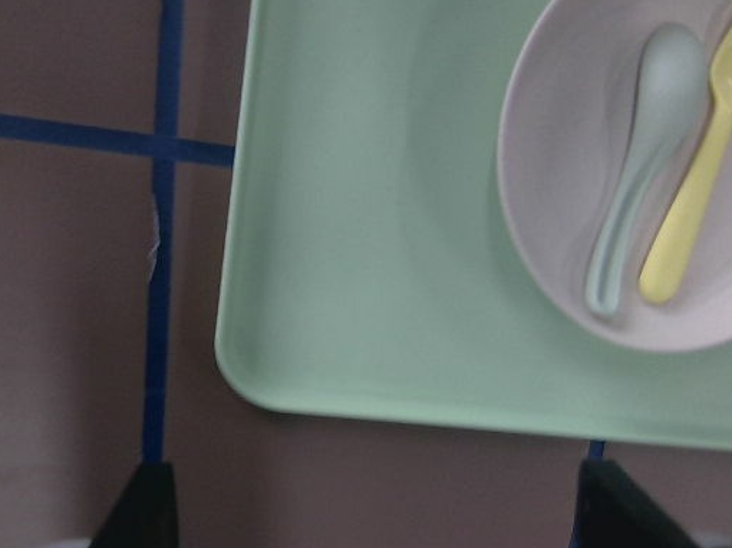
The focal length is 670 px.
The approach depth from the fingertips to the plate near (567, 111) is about 17.2 centimetres.
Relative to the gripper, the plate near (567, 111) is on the right.
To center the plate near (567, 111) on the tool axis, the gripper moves 9.4 centimetres to the right and 9.9 centimetres up.
